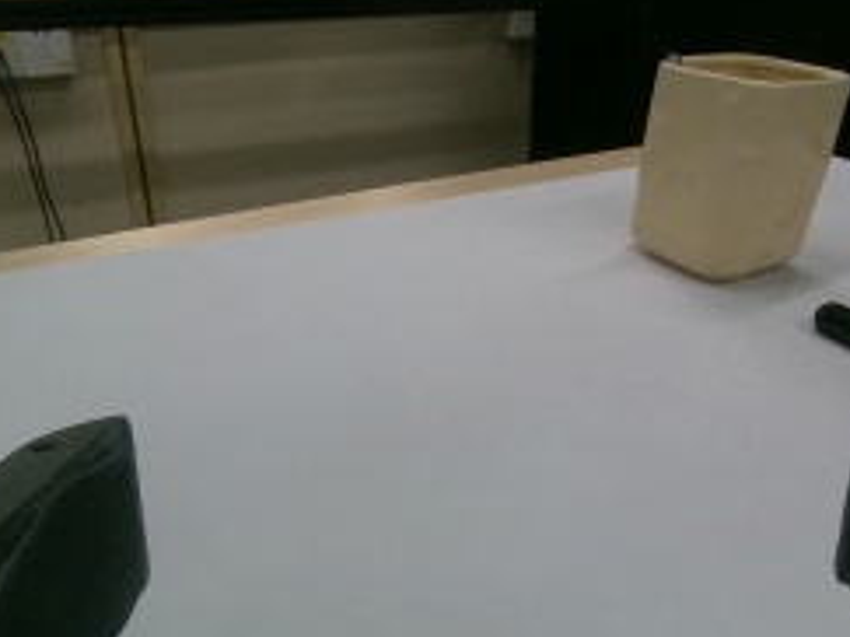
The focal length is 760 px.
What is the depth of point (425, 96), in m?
1.683
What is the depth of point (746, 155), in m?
0.386
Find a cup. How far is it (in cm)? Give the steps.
Position in the image: (739, 159)
Edge pixels: (641, 148), (822, 184)
Apparent span = √((822 - 641)² + (184 - 148)²) = 185 px
True span ≈ 10.0 cm
Depth = focal length · true span / apparent span = 760 · 10.0 / 185 = 41.1 cm
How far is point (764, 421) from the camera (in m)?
0.314
